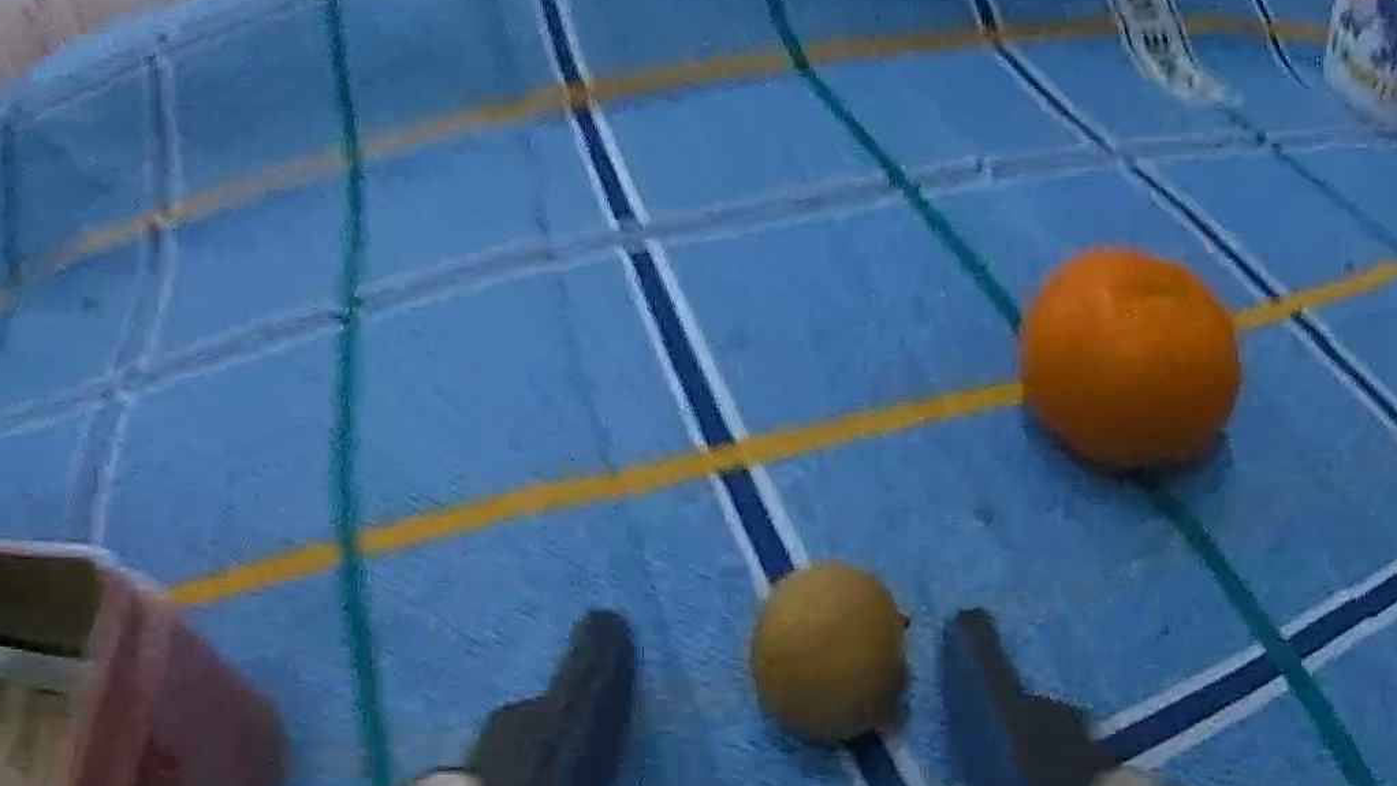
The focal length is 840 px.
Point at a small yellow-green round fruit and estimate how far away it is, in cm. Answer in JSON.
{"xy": [827, 662], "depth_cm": 11.8}
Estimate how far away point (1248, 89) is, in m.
0.291
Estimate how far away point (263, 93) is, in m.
0.239
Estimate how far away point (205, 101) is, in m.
0.234
